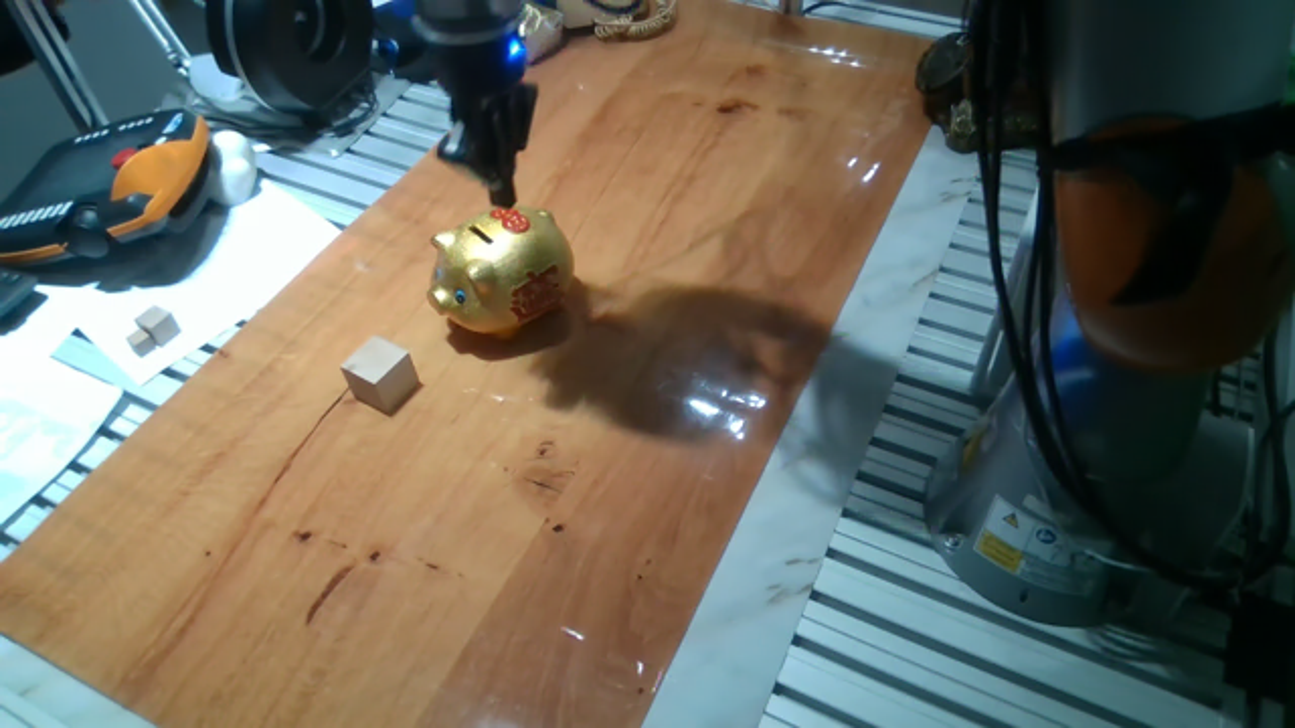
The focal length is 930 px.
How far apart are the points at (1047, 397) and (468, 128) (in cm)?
49.3
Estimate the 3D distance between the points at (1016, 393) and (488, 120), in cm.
47.1
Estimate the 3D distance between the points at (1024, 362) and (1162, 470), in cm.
11.7
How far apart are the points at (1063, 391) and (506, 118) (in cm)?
49.5
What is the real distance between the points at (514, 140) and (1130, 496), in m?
0.565
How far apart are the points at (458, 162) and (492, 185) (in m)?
0.054
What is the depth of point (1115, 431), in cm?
65.0
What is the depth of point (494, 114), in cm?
76.3
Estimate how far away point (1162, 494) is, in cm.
65.9
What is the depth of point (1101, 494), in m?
0.665
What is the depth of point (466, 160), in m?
0.758
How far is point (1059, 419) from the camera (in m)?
0.667
